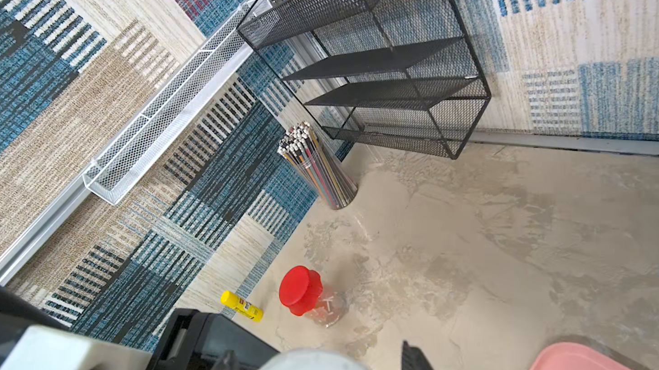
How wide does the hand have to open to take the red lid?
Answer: Roughly 6.9 cm.
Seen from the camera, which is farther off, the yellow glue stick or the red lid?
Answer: The yellow glue stick.
